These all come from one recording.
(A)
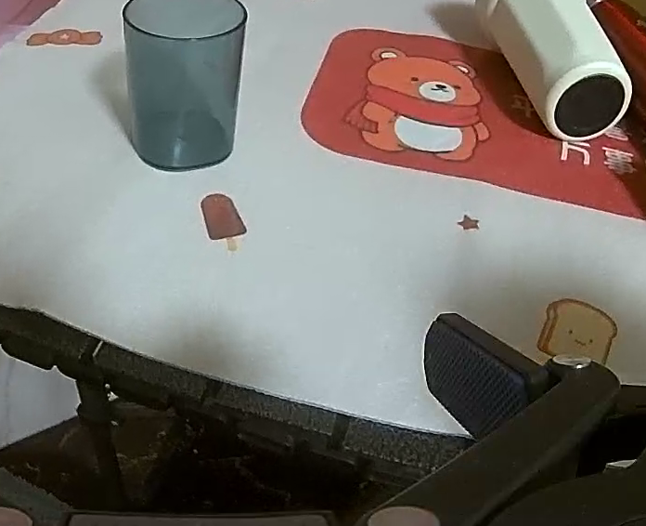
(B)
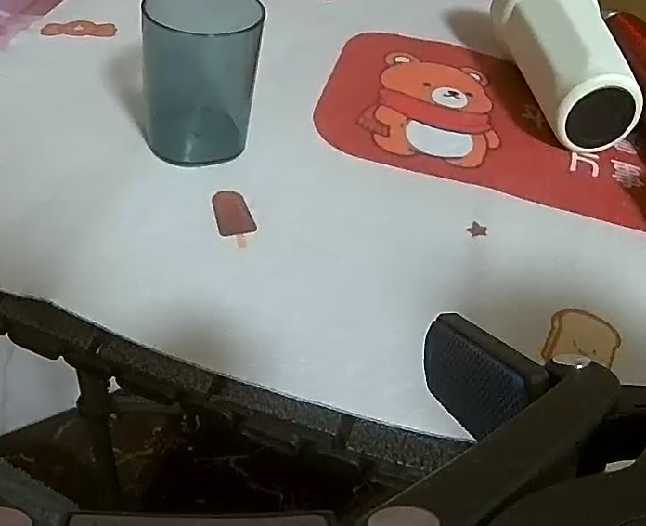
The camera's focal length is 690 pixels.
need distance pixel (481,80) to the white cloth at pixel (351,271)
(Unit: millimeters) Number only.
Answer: 235
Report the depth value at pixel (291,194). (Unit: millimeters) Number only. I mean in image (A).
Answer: 395
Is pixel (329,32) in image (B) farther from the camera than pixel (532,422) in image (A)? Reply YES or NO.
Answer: YES.
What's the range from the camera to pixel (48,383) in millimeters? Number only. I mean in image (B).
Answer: 893
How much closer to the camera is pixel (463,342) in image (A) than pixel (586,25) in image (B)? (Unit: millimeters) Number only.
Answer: 311
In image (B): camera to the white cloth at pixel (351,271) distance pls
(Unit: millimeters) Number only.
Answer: 360
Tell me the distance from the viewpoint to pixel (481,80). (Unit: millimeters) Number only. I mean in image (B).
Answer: 513
